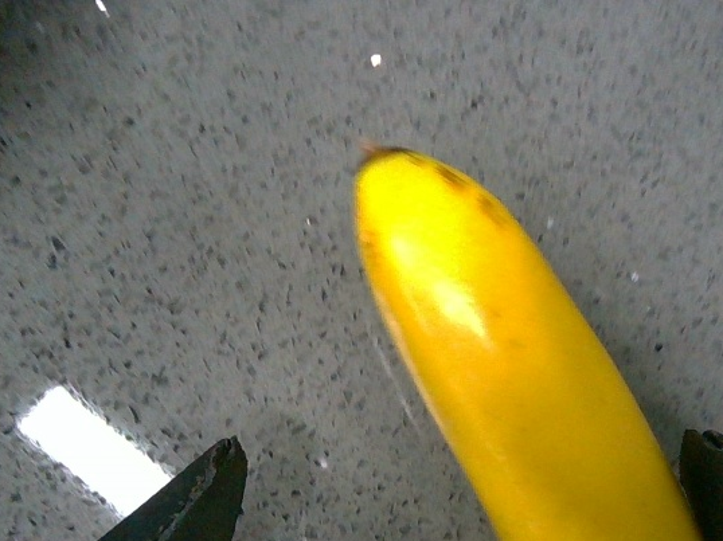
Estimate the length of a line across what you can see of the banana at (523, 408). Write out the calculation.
True span ≈ 3.4 cm
Endpoints: (447, 442), (616, 368)
Span in the image = √((616 − 447)² + (442 − 368)²) = 184 px
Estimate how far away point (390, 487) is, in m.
0.125
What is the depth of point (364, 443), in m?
0.127
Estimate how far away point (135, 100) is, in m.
0.137
